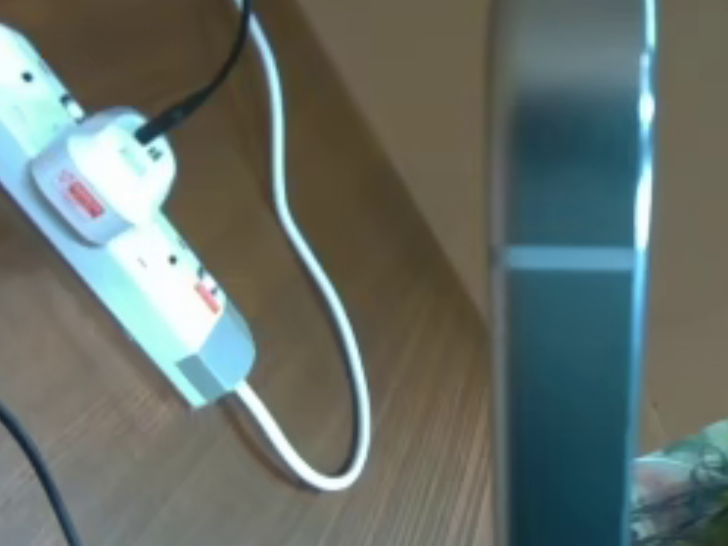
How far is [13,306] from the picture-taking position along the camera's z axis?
1.493 ft

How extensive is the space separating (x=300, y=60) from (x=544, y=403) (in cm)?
79.2

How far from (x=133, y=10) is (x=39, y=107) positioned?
0.18 meters

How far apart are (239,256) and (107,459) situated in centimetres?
19.0

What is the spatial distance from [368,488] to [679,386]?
1.376 ft

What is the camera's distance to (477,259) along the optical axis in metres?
0.91

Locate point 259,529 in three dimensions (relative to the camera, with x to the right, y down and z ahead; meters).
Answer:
(-0.054, 0.138, 0.522)

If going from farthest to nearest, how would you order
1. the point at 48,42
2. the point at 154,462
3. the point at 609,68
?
the point at 48,42
the point at 154,462
the point at 609,68

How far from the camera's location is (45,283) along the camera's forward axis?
476 mm

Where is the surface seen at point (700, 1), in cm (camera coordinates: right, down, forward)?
(27.6, -22.5, 76.6)

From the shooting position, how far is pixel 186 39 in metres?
0.68

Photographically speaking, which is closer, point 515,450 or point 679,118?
point 515,450

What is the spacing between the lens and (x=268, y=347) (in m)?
0.60

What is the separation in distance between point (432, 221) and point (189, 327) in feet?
1.43

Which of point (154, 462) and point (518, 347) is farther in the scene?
point (154, 462)

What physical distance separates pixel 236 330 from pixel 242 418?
5.2 centimetres

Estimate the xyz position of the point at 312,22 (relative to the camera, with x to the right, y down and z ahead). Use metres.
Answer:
(-0.039, -0.214, 0.864)

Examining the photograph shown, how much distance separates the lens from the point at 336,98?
851 mm

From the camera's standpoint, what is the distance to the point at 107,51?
597 millimetres

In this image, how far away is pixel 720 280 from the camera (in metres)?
0.85

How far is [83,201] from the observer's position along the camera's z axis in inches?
18.05

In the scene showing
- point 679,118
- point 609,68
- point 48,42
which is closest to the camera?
point 609,68
